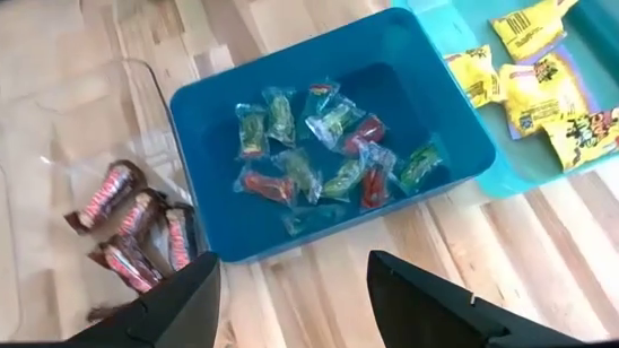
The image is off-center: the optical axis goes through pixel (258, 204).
<question>Work out the vector from the gripper's fingertips to the red-brown candy bar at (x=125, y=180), giving x, y, z in centimetres along the camera axes x right, y down, z forward.</question>
<answer>(-16.0, -4.4, 28.5)</answer>
<question>Where does the bright yellow candy packet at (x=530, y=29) lie, in centimetres, relative to the point between the gripper's closed fingertips? Use camera axes x right, y down, z forward.</question>
<answer>(26.6, -19.9, 26.8)</answer>
